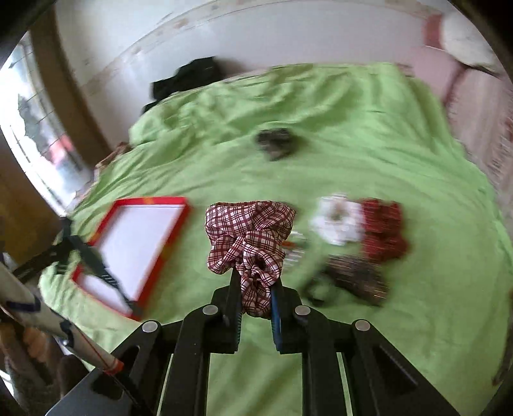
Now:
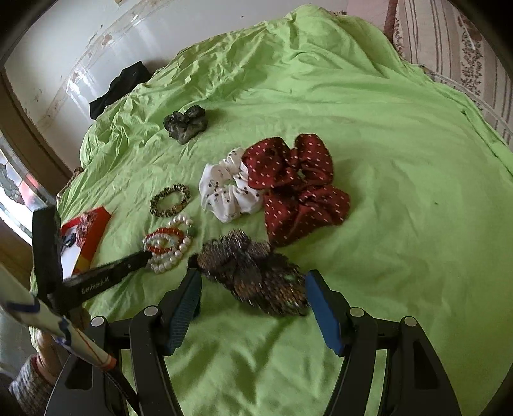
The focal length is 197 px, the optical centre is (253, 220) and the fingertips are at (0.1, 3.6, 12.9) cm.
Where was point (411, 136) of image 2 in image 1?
[445, 207]
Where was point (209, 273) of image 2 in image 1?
[342, 279]
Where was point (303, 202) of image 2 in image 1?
[385, 243]
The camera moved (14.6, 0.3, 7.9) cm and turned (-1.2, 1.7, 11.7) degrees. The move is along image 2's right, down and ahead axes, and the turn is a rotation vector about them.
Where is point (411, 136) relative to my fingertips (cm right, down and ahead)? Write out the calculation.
In image 1: (445, 207)
Lens distortion: significant, but it mostly cancels in the depth
Without the rotation = (445, 207) rotated by (1.2, -1.7, -11.7) degrees = (428, 166)
Disparity in y = 166 − 136 = 30 px
Pixels from centre = 166 − 220 = -54 px
Depth = (focal length × move down − pixels from centre × move ahead) / disparity = (197 × 0.3 − (-54) × 7.9) / 30 = (59.1 − (-426.6)) / 30 = 485.7 / 30 = 16.2 cm
Right of the camera ≈ 19.0 cm
Down from the camera ≈ -10.1 cm
Offset = (right, down, depth) − fingertips = (19.0, -10.1, 16.2) − (0.1, 3.6, 12.9) = (18.9, -13.7, 3.3) cm
Between the fingers? no
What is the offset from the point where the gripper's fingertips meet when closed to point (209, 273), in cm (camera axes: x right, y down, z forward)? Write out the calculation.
In image 1: (342, 279)
Lens distortion: too large to triangulate
Estimated depth ≈ 12.9 cm
Right of the camera ≈ -3.0 cm
Down from the camera ≈ 3.6 cm
Offset = (right, down, depth) − fingertips = (-3.0, 3.6, 12.9) − (0.1, 3.6, 12.9) = (-3.1, 0.0, 0.0) cm
Between the fingers? maybe
